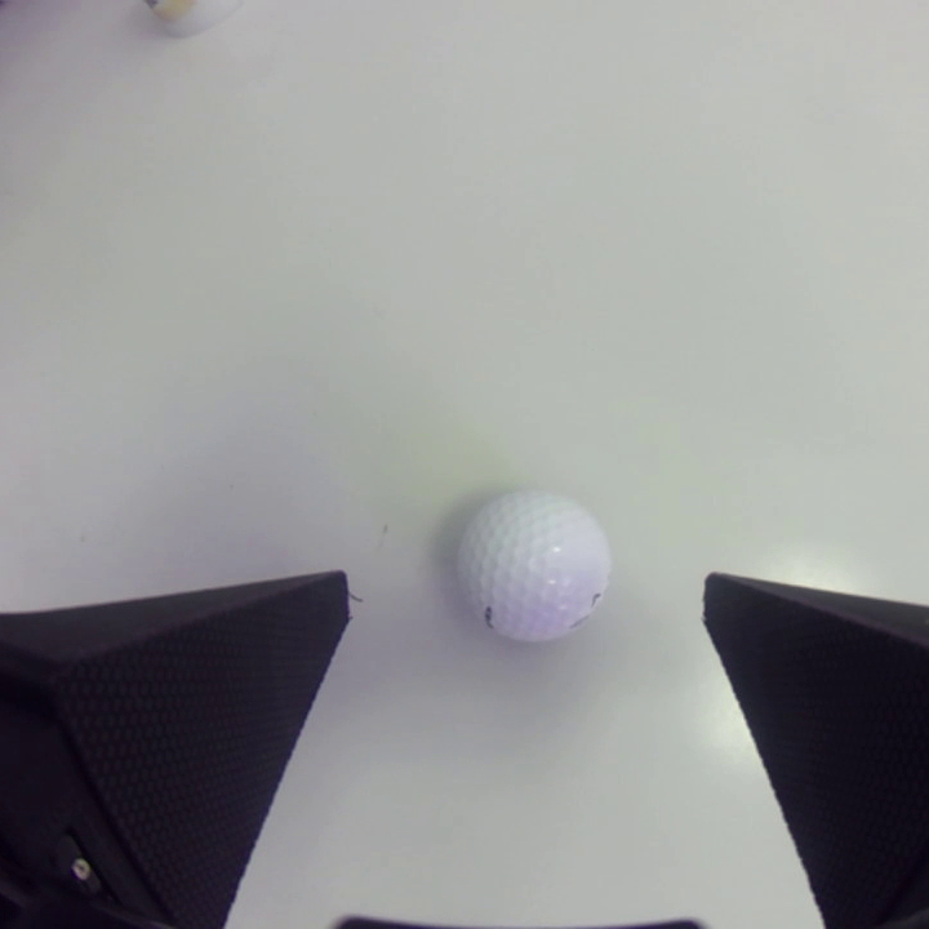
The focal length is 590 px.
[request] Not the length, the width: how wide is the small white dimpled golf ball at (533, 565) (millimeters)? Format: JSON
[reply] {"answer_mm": 42}
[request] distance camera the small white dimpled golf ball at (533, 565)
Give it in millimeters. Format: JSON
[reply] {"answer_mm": 150}
